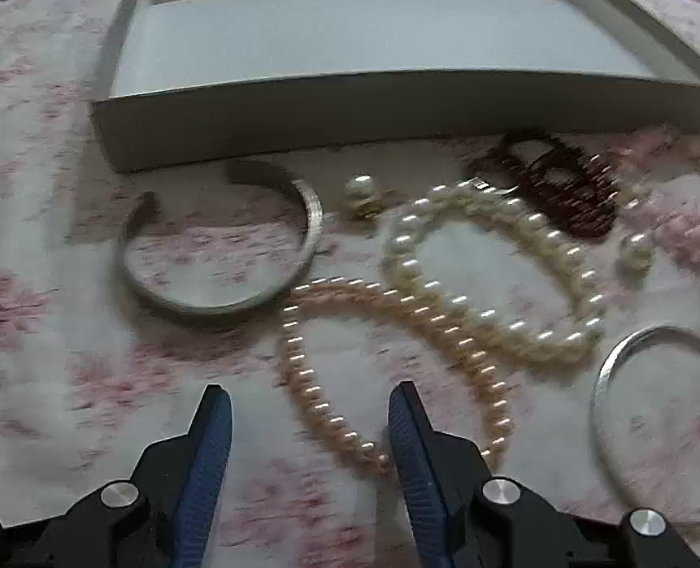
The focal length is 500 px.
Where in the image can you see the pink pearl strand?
(313, 388)

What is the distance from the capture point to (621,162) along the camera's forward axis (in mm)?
192

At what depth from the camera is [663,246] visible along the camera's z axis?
6.83 inches

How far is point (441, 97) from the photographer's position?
7.07 inches

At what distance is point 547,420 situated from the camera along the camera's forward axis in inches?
5.10

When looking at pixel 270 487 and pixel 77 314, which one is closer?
pixel 270 487

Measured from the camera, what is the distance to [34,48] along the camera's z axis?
0.246 meters

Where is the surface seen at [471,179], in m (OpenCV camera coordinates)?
(0.047, -0.040, 0.185)

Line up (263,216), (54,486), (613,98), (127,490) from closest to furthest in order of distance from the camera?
1. (127,490)
2. (54,486)
3. (263,216)
4. (613,98)

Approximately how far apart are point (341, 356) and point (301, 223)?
5.1 centimetres

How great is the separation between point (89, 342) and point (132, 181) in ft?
0.229

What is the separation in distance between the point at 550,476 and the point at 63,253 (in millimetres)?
167

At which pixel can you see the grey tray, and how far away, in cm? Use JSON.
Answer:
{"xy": [394, 111], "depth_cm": 18.1}

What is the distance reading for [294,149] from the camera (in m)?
0.188

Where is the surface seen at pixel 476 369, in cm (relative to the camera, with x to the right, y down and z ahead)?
(3.6, 2.4, 13.7)

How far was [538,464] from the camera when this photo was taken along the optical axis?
12.2 centimetres

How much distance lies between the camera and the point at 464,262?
0.528 ft

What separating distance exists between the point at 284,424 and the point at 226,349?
28 mm

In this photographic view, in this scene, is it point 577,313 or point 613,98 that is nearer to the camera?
point 577,313
